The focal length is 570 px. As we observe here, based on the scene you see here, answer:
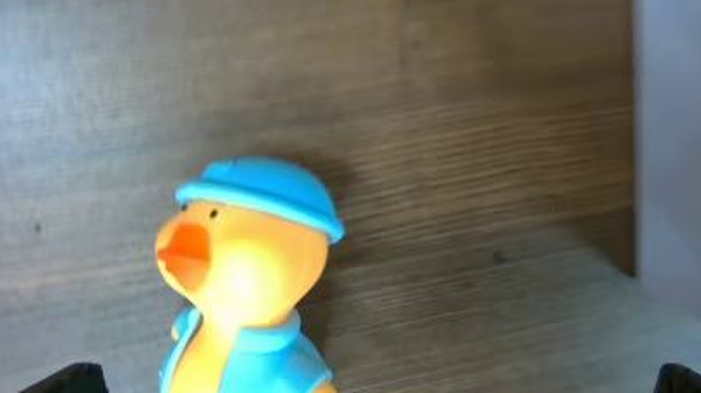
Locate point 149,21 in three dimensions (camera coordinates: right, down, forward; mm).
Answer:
(-69, -60, 197)

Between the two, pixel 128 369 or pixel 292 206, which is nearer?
pixel 292 206

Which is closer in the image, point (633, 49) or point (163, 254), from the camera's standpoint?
point (163, 254)

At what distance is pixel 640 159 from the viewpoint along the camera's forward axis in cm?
21.4

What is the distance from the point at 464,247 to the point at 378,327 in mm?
46

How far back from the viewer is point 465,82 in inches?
8.22

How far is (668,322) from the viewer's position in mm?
233

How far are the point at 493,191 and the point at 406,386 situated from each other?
8.7 centimetres

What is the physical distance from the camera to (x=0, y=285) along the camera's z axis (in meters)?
0.21

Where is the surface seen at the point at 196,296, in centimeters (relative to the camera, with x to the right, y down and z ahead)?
(-4.5, 2.9, 17.1)

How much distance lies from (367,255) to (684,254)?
4.48 inches

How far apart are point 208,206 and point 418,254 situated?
0.09 meters

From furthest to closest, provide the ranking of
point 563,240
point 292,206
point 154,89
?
1. point 563,240
2. point 154,89
3. point 292,206

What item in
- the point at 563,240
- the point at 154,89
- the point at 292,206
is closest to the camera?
the point at 292,206

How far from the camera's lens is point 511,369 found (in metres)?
0.23

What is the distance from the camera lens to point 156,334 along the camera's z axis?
0.719 ft

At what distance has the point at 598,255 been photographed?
225mm

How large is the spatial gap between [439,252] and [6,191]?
15.8cm

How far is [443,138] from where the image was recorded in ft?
0.70

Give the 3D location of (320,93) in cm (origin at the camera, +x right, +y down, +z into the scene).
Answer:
(-1.0, -3.7, 20.6)

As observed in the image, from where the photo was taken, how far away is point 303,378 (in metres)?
0.17

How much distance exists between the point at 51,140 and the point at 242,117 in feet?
0.22

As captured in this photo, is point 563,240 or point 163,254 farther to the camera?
point 563,240
